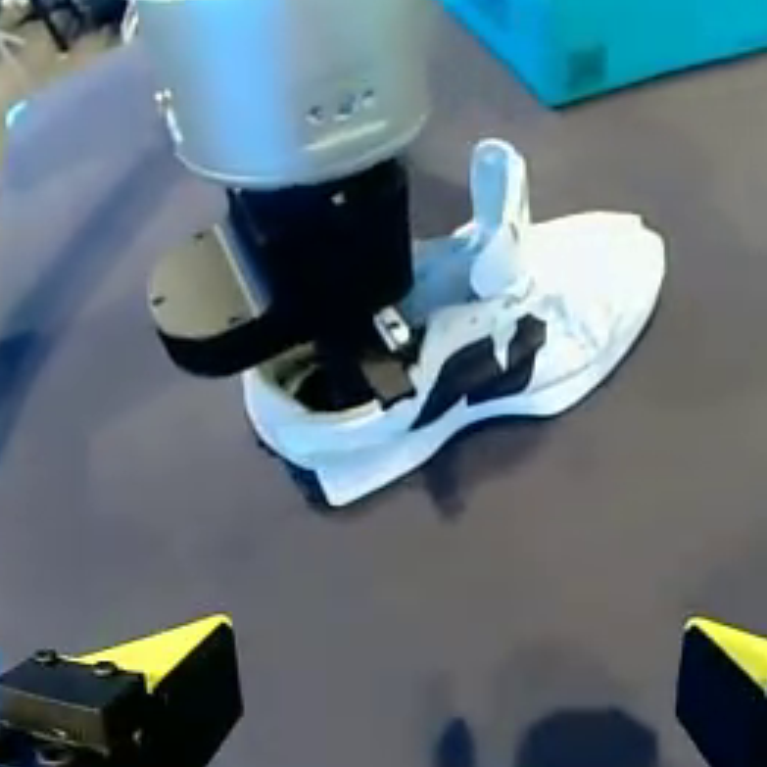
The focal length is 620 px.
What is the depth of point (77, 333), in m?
0.499
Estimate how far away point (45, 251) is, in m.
0.559
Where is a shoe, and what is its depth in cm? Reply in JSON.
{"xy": [527, 312], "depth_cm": 35.5}
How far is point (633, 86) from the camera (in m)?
0.537
